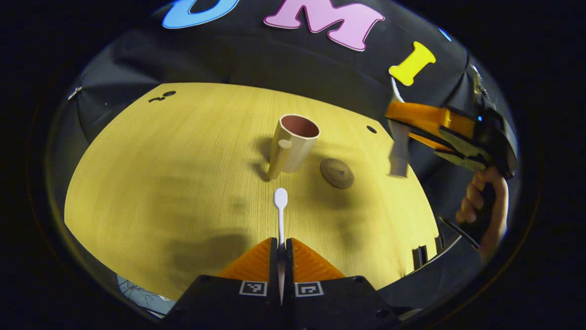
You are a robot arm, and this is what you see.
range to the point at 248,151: 32.6 centimeters
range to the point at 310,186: 31.4 centimeters
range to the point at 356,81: 52.0 centimeters
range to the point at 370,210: 31.8 centimeters
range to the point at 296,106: 52.8 centimeters
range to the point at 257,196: 26.4 centimeters
